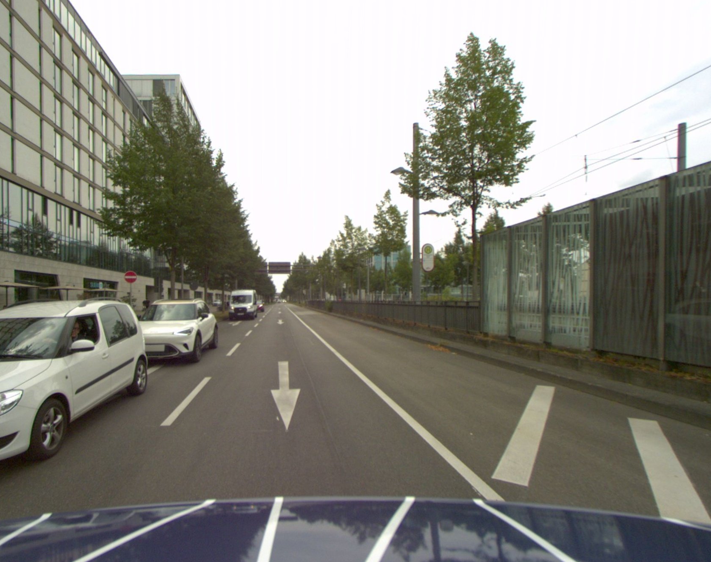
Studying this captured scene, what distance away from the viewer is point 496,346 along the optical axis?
10139 millimetres

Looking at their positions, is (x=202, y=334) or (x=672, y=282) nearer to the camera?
(x=672, y=282)

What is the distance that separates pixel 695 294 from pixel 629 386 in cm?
148

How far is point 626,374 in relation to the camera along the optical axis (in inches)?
264

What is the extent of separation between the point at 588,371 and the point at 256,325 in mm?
19629

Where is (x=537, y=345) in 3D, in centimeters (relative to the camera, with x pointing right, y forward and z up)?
(365, 891, -137)

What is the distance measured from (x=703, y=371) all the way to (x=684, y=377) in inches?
11.6

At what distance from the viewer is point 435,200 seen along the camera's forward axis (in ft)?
40.4

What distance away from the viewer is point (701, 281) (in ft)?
19.5

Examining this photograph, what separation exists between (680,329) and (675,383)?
0.74m

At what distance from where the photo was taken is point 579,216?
7.87m

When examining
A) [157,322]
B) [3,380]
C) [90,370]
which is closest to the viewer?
[3,380]

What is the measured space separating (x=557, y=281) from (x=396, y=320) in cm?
1030

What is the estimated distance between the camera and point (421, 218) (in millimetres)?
17459

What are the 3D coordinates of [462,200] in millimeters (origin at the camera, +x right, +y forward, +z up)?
(2987, 12500, 2349)

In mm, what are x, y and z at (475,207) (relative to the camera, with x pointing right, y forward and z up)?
(3337, 12401, 2103)

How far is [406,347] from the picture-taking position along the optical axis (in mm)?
13043

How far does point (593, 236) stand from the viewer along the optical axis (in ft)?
24.5

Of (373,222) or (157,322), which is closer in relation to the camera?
(157,322)

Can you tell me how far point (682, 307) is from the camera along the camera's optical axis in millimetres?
6187

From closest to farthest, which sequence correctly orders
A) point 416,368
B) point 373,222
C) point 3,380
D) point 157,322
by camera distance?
point 3,380 → point 416,368 → point 157,322 → point 373,222

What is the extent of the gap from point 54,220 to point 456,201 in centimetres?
3455
